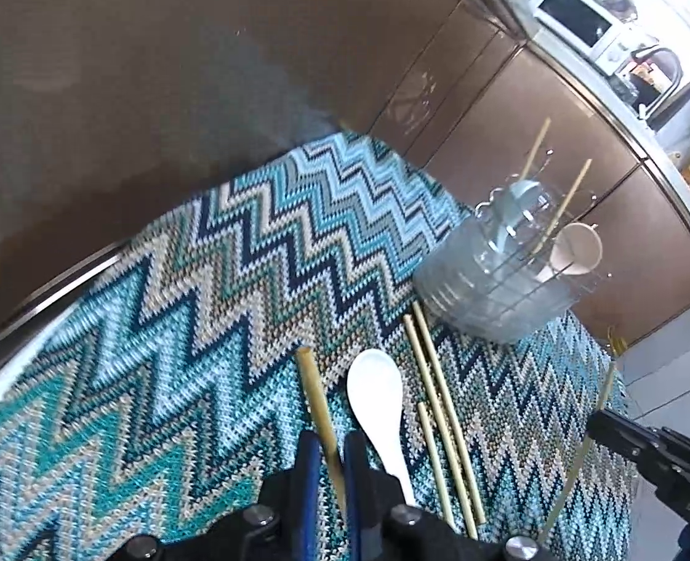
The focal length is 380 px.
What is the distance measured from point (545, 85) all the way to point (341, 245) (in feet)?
2.955

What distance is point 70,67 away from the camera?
0.128 meters

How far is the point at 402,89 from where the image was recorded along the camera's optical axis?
0.511 meters

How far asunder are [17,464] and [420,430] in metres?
0.258

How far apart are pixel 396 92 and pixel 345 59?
189mm

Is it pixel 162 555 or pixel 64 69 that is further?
pixel 64 69

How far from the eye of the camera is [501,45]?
27.27 inches

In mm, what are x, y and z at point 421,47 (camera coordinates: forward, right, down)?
(436, 103, -319)

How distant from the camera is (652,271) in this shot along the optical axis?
2.808 feet

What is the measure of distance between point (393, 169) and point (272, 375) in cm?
33.0

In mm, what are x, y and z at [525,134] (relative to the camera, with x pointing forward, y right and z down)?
(928, 502, -429)

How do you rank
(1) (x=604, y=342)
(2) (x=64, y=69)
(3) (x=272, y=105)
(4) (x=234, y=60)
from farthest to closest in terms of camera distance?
(1) (x=604, y=342)
(3) (x=272, y=105)
(4) (x=234, y=60)
(2) (x=64, y=69)

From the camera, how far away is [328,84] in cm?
35.4

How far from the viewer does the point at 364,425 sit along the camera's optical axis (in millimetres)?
227

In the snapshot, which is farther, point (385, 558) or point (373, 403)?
point (373, 403)

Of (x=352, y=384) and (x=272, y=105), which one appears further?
(x=272, y=105)

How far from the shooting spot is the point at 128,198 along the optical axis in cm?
24.7

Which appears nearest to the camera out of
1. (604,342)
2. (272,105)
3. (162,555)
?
(162,555)

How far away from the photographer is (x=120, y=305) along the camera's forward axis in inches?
7.86

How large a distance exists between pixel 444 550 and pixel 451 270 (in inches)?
10.41

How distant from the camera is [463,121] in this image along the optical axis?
1.010 metres

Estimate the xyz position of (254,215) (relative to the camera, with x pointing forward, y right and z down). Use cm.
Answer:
(30.4, -7.4, -5.5)
